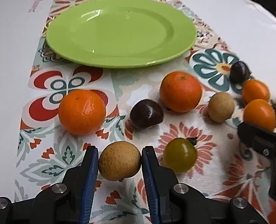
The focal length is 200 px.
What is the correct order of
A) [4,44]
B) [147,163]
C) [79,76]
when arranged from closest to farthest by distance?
[147,163] → [79,76] → [4,44]

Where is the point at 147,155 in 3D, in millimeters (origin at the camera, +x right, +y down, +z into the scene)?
(6, 24, 108)

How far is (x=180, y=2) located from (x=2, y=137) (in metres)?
0.422

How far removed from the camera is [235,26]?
0.336 metres

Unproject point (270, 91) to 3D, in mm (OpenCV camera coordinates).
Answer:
(178, -24, 220)

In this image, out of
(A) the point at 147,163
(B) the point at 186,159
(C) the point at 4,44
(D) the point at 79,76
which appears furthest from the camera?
(C) the point at 4,44

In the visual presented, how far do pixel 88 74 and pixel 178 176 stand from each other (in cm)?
14.8

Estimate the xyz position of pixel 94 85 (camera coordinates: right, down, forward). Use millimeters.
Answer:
(-47, -29, 209)

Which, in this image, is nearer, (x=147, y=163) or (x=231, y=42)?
(x=147, y=163)

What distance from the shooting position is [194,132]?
6.98 inches

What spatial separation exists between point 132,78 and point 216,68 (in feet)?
0.369

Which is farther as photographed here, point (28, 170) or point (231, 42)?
point (231, 42)

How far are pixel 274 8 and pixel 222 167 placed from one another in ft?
5.191

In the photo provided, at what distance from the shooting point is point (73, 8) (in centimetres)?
30.0

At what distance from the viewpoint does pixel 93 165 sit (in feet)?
0.323

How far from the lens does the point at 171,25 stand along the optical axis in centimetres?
28.3

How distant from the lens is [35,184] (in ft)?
0.448

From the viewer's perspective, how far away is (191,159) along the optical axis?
0.139m

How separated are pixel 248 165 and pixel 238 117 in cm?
5.4

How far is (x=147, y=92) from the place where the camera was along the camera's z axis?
0.206 meters

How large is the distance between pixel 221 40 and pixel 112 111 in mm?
223

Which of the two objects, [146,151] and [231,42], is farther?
[231,42]

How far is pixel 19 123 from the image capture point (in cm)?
17.1
